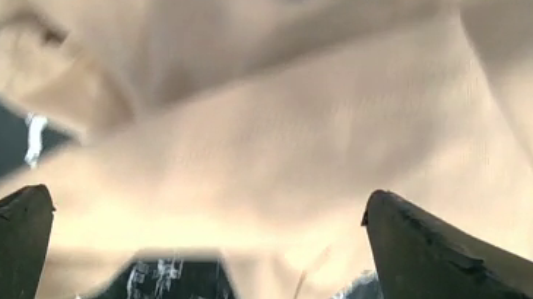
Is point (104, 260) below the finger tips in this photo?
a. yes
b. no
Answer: a
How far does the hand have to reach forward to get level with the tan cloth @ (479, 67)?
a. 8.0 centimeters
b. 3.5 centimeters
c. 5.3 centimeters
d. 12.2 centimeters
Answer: b
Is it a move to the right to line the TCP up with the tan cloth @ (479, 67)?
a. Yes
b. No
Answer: a
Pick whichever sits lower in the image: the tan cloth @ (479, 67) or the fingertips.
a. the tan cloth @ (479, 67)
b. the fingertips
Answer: b
